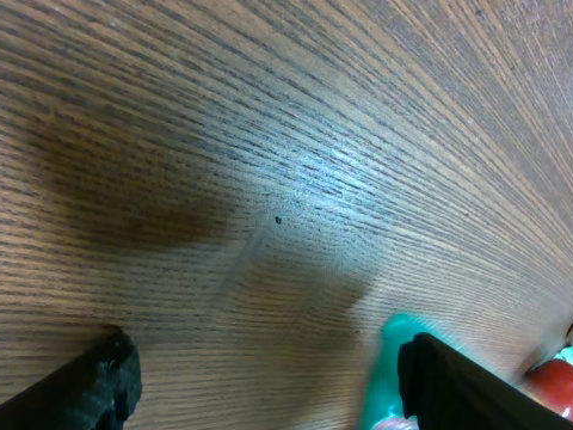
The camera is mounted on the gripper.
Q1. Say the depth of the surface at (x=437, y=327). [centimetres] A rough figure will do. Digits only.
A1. 21

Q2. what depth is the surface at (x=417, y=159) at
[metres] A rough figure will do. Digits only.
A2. 0.13

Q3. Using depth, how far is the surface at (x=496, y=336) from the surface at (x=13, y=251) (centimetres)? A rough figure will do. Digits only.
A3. 29

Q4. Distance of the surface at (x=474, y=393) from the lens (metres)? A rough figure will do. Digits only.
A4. 0.07

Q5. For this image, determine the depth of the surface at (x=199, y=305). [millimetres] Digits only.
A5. 103

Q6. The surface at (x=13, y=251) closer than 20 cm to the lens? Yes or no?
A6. Yes

